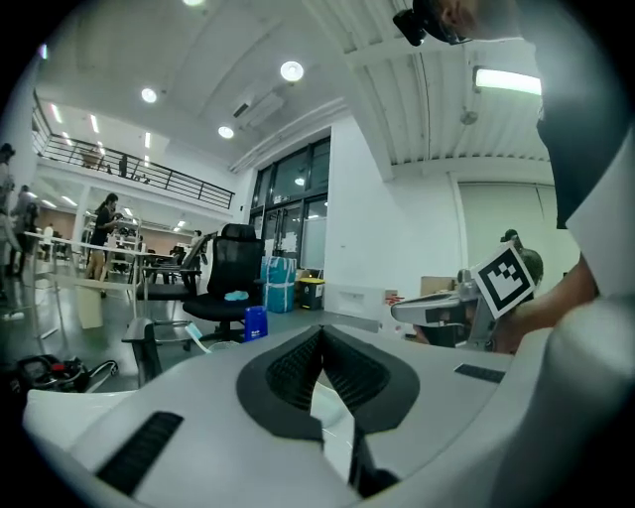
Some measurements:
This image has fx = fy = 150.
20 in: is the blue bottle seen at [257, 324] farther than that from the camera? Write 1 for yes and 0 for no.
0
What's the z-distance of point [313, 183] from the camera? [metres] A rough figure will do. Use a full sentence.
Looking through the camera, point [313, 183] is about 3.82 m away.
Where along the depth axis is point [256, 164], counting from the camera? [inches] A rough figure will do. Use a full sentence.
Seen from the camera, point [256, 164] lies at a depth of 189 in.
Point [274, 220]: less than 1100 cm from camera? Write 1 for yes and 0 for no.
1
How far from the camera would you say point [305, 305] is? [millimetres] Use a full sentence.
Relative to the camera, point [305, 305] sits at a depth of 2555 mm.
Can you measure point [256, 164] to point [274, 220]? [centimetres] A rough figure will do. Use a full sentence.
In the real scene, point [256, 164] and point [274, 220] are separated by 251 cm, point to point.
